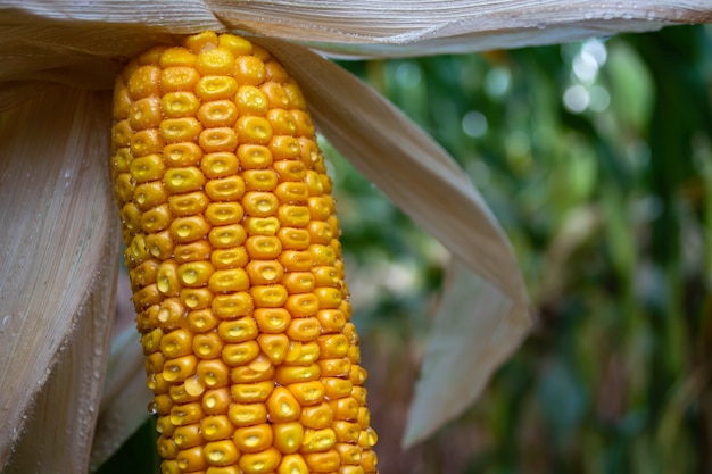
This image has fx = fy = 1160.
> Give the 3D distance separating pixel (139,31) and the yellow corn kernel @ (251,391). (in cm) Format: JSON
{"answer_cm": 8}
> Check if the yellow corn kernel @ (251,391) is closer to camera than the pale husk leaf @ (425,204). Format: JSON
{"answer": true}
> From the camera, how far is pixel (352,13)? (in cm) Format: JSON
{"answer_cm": 25}
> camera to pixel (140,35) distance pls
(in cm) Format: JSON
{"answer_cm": 24}
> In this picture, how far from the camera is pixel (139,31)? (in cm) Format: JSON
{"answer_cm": 23}
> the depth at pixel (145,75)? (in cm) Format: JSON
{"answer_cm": 24}
